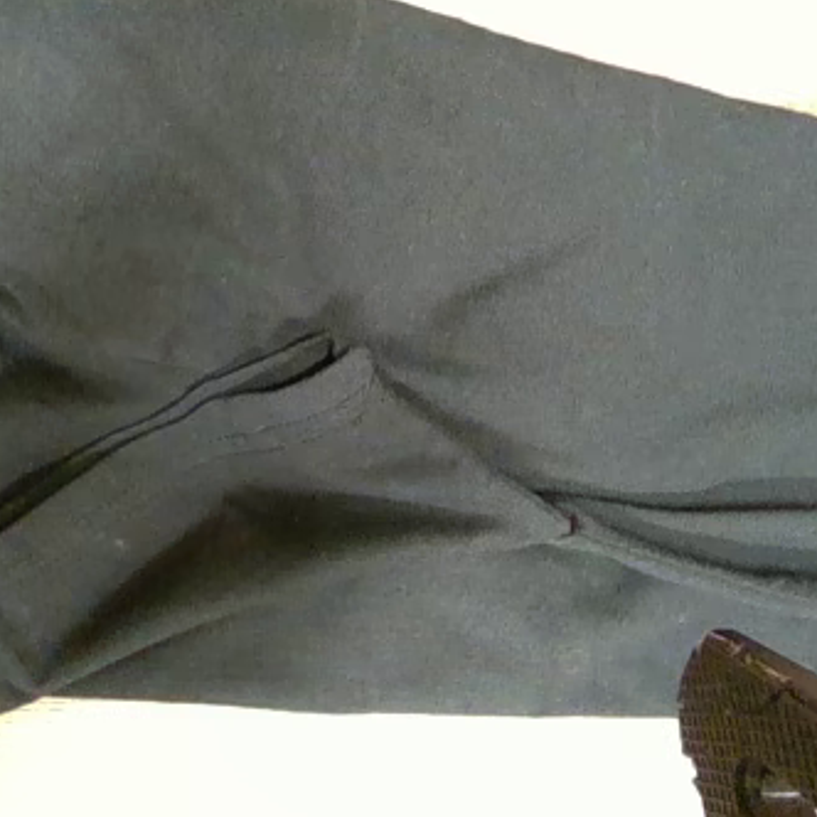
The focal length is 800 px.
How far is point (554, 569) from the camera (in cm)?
25.6
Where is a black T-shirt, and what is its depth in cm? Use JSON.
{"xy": [441, 362], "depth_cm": 24.5}
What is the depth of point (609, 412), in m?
0.250
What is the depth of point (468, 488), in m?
0.250
